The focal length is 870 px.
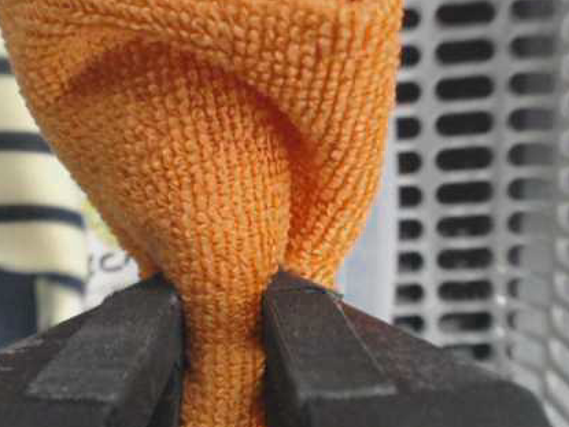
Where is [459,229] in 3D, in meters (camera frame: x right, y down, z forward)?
(0.073, 0.007, 0.370)

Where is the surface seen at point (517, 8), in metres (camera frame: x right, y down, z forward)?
(0.089, -0.078, 0.341)

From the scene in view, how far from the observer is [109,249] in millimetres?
284

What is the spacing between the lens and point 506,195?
1.181ft

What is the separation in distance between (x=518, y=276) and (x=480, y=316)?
0.027 meters

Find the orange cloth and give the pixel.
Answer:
(209, 127)

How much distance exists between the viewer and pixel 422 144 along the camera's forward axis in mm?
349

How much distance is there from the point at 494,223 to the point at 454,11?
0.088 m

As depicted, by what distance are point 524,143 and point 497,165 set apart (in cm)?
1.4

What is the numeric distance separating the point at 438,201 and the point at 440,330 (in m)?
0.059

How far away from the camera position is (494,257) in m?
0.372

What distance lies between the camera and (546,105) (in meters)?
0.338

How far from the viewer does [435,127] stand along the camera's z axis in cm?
35.2

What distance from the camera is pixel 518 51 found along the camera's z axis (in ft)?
1.131

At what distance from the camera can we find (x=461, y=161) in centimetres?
35.9
